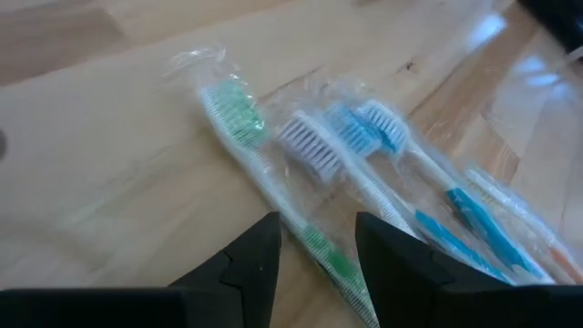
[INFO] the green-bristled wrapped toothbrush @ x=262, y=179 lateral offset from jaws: 0.8 inches to the left
